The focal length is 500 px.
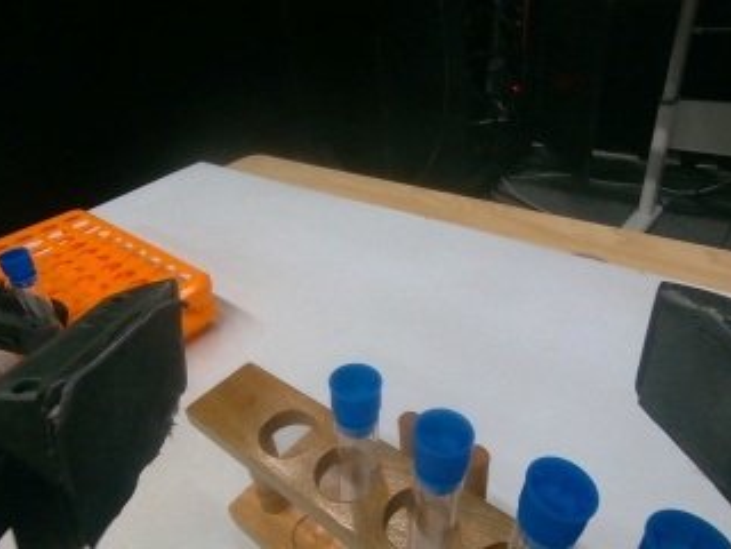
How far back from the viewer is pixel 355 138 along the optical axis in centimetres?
178.7

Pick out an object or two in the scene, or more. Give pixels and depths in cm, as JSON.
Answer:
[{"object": "wooden rack", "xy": [243, 412], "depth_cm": 19.7}]

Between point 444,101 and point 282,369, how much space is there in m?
1.387

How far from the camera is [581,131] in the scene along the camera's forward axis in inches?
64.89

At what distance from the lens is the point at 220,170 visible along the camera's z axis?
695 millimetres

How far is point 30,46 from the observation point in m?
1.025

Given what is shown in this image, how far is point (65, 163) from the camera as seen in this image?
1.152m

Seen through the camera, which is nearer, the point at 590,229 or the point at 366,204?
the point at 590,229

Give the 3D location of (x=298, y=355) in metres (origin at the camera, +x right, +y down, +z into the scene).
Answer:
(-0.048, 0.057, 0.351)

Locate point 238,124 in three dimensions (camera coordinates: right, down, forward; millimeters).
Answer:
(-400, -473, 1560)

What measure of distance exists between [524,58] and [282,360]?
6.713ft

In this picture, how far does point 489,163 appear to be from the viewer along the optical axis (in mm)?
1950

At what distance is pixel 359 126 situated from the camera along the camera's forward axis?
175.3 cm

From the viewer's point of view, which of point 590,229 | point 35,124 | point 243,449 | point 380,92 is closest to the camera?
point 243,449

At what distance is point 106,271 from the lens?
388 mm

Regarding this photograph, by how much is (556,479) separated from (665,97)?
5.409 ft

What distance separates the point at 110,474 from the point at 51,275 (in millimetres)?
396

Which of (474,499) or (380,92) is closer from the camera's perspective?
(474,499)
